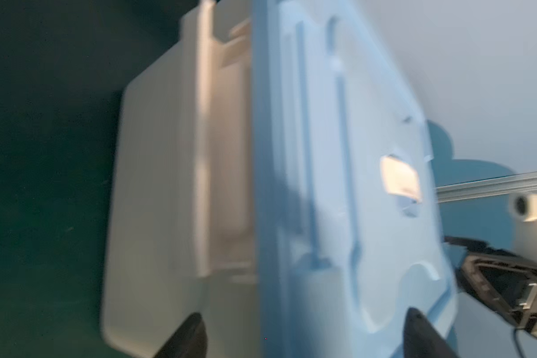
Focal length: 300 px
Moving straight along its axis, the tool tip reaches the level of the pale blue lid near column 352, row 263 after 1.3 inches.
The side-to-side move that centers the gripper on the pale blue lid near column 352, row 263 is 0.9 inches to the right.
